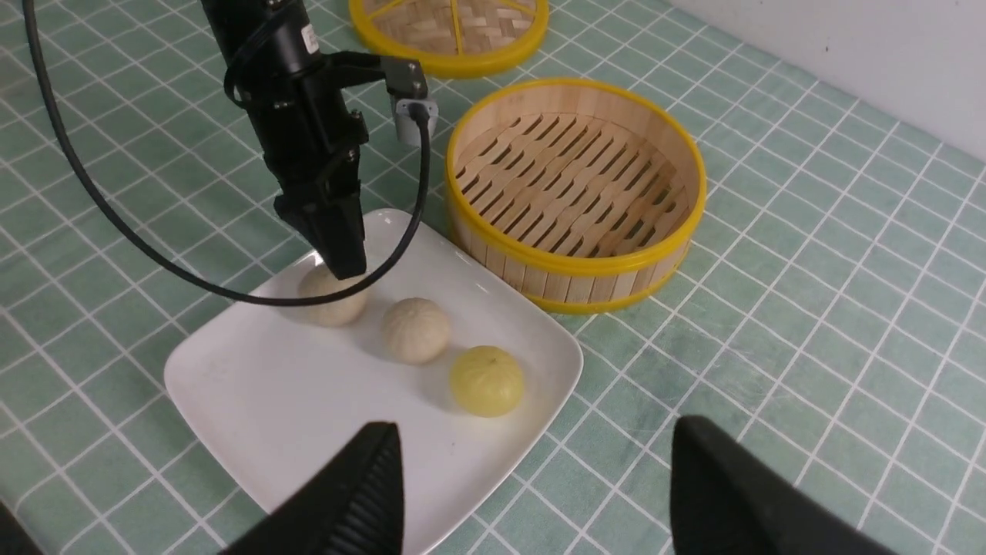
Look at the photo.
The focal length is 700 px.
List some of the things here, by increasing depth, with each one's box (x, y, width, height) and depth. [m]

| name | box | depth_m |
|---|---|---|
| yellow bun | [450, 346, 75, 72] | 0.491 |
| white tray | [164, 210, 419, 345] | 0.516 |
| bamboo steamer basket | [446, 79, 260, 235] | 0.631 |

